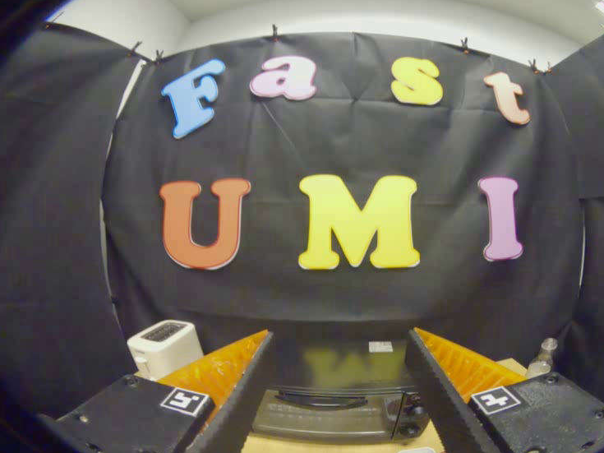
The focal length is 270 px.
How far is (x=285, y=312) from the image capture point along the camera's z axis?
2.337ft

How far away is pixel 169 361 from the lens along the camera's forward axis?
1.615ft

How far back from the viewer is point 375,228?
71.3 centimetres

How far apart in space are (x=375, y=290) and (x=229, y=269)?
16.48 inches

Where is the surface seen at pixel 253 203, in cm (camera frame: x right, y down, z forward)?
(-14.0, -7.5, 75.0)

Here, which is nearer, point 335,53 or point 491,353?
point 491,353

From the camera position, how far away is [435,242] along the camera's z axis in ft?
2.236

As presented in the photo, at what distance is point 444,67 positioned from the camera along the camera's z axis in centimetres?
72.2

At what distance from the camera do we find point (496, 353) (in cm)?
60.3

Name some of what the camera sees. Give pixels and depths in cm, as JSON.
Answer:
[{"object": "bottle", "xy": [543, 357], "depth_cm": 31.4}, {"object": "white toaster", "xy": [164, 346], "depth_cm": 50.4}, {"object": "toaster oven", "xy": [335, 404], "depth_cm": 29.9}]

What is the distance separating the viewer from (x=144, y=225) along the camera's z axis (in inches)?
30.25

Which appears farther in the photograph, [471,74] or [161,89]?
[161,89]

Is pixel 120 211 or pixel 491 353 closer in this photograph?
pixel 491 353

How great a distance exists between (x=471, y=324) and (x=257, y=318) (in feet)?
2.124

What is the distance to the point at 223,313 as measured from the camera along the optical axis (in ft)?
2.394

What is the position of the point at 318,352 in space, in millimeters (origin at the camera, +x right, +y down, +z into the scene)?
(25, 295, 486)

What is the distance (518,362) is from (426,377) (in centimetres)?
98.9

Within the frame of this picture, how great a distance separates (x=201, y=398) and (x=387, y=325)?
2.312ft
